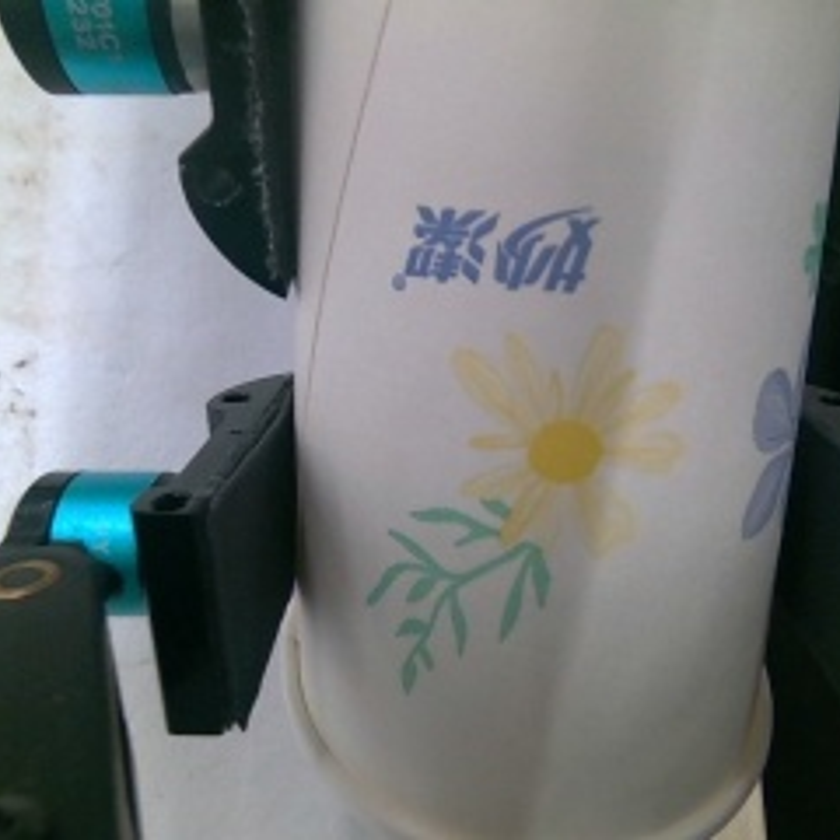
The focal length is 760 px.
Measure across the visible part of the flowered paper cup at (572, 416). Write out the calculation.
Physical size ≈ 4.6 cm
Endpoints: (299, 412), (796, 421)
Size in pixels = √((796 − 299)² + (421 − 412)²) = 497 px
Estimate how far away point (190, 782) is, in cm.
15.4
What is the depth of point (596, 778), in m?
0.069
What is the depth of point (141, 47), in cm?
6.8
